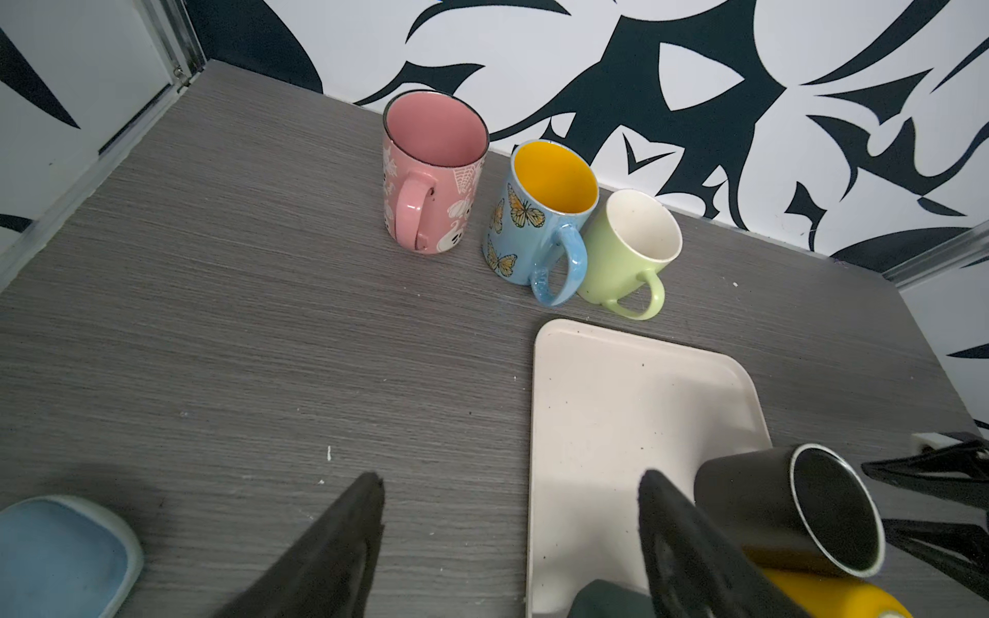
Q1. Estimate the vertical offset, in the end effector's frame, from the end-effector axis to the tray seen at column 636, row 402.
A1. down 164 mm

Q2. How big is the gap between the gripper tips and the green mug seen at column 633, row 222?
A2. 334 mm

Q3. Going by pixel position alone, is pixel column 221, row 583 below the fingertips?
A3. yes

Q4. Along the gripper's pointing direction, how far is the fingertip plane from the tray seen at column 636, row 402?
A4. 209 mm

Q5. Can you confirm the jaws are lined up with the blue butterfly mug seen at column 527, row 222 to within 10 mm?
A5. no

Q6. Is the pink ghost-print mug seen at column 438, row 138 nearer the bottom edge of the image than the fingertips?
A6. no

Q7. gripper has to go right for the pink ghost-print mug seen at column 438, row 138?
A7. no

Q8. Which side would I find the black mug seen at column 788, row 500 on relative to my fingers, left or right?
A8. right

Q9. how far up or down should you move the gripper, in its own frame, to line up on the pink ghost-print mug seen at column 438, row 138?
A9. up 66 mm

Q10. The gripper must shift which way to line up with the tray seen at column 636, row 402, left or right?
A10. right

